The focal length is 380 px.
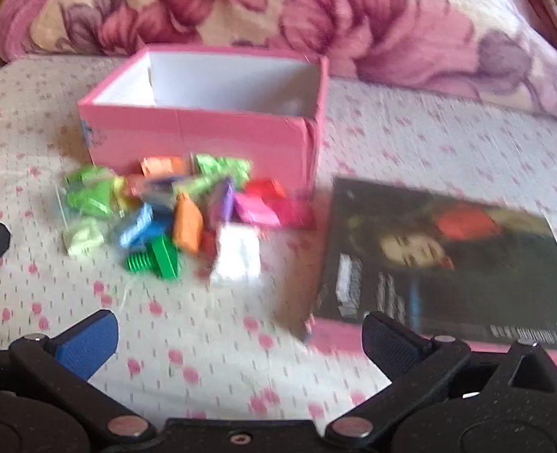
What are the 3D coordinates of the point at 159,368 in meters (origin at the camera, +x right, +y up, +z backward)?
(-0.094, -0.115, -0.280)

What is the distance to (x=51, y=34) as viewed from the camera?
724 millimetres

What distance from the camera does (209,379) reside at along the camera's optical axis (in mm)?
277

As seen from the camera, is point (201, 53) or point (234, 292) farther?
point (201, 53)

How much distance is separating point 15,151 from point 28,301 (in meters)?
0.324

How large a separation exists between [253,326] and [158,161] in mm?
224

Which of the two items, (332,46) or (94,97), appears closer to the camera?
(94,97)

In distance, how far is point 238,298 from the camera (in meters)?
0.329

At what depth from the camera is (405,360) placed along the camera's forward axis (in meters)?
0.101

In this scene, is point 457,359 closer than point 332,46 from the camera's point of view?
Yes

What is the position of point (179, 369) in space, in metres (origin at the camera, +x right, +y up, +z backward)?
(-0.077, -0.114, -0.281)

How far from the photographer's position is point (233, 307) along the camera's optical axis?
0.323m

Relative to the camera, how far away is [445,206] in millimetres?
395

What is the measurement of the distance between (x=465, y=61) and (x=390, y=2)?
0.575 ft

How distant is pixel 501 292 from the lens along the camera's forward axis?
307mm

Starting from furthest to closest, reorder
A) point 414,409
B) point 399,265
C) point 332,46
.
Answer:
point 332,46 > point 399,265 > point 414,409

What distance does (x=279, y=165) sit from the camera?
40.3 cm

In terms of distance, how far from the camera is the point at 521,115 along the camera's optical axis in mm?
648

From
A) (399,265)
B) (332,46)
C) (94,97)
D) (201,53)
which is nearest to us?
(399,265)

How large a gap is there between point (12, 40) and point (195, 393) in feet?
3.256

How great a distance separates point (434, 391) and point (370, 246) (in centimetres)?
28.3

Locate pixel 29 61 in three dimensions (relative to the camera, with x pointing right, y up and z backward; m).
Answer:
(-0.635, 0.435, -0.761)

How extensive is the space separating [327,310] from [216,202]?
6.10 inches
